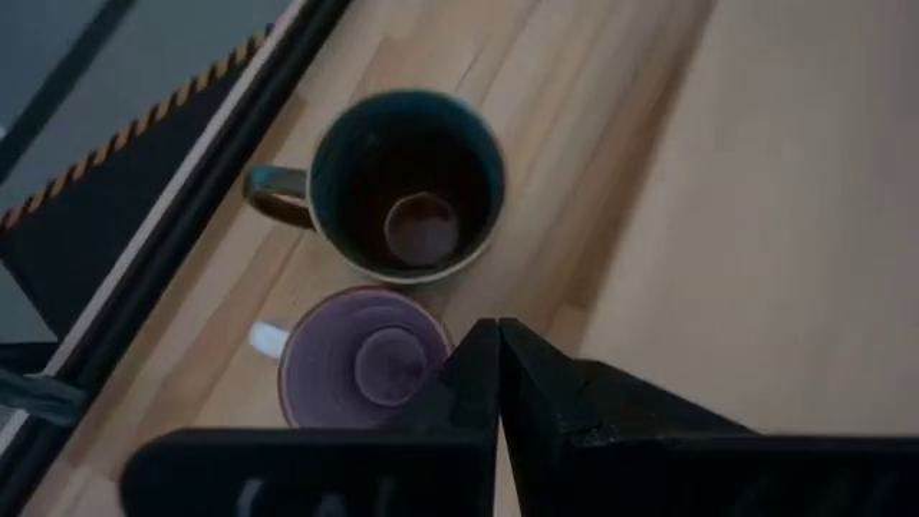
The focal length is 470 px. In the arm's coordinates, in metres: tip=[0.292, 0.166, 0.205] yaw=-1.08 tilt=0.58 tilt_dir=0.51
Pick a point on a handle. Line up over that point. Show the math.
Handle: pixel (273, 181)
Where the gripper would land: (492, 354)
Offset right in the picture ≈ -0.113 m
Offset up in the picture ≈ 0.091 m
Picture right, in the arm's axes = (cos(yaw), sin(yaw)) = (cos(-1.08), sin(-1.08)) = (0.471, -0.882)
Picture up, in the arm's axes = (-sin(yaw), cos(yaw)) = (0.882, 0.471)
Move = offset right × picture right + offset up × picture up = -0.113 × (0.471, -0.882) + 0.091 × (0.882, 0.471) = (0.027, 0.143) m
Goal = tip + move = (0.292, 0.166) + (0.027, 0.143) = (0.319, 0.309) m
Distance to move = √(0.027² + 0.143²) = 0.146 m
Lined up before moving (within 0.02 m)? 0.146 ≥ 0.02, so no
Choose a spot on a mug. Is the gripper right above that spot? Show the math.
Mug: pixel (397, 193)
Where the gripper would land: (492, 354)
Offset right in the picture ≈ -0.059 m
Offset up in the picture ≈ 0.113 m
Picture right, in the arm's axes = (cos(yaw), sin(yaw)) = (cos(-1.08), sin(-1.08)) = (0.471, -0.882)
Picture up, in the arm's axes = (-sin(yaw), cos(yaw)) = (0.882, 0.471)
Move = offset right × picture right + offset up × picture up = -0.059 × (0.471, -0.882) + 0.113 × (0.882, 0.471) = (0.072, 0.105) m
Goal = tip + move = (0.292, 0.166) + (0.072, 0.105) = (0.364, 0.271) m
Distance to move = √(0.072² + 0.105²) = 0.127 m
Lined up (within 0.02 m)? 0.127 ≥ 0.02, so no
